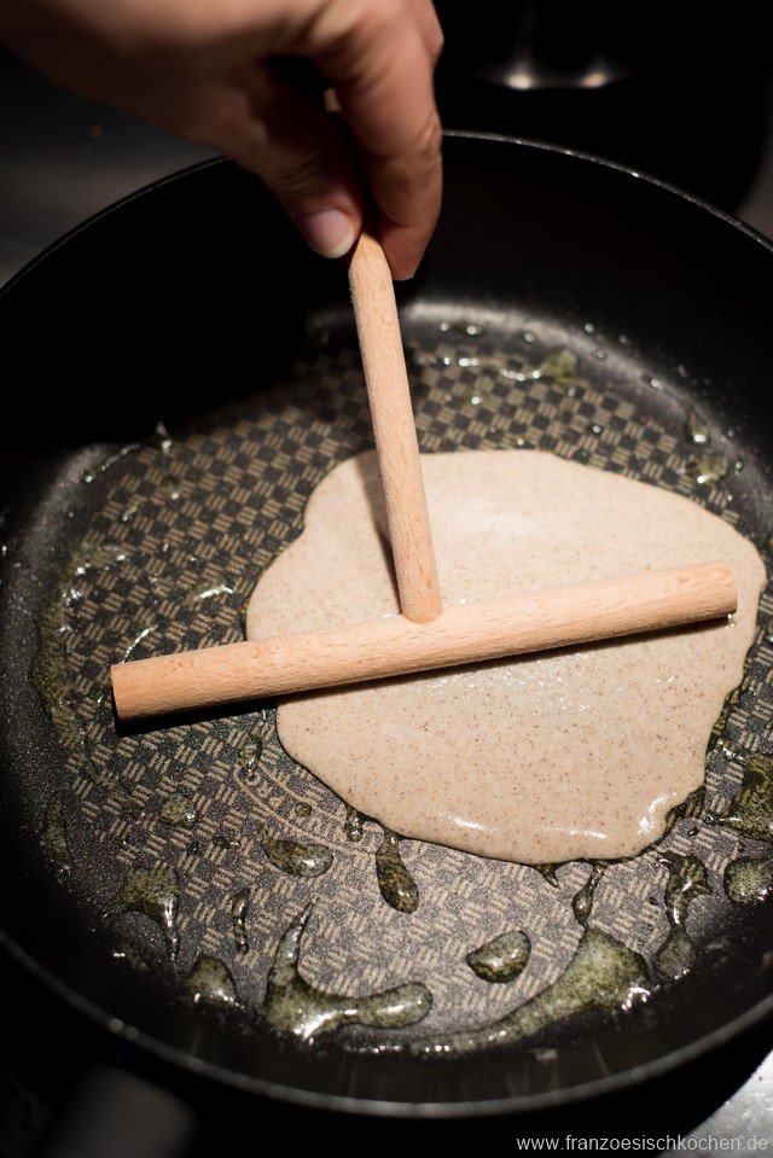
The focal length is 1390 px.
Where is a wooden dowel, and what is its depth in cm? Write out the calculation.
Pixel: (425, 640)
Opposite edges: (116, 693), (734, 587)
Span in the image = √((734 − 116)² + (693 − 587)²) = 627 px
Actual span ≈ 17.5 cm
Depth = focal length × actual span / span in the image = 1390 × 17.5 / 627 = 38.8 cm
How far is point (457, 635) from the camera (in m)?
0.39
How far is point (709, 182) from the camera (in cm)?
48.8
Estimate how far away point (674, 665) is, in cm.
40.8
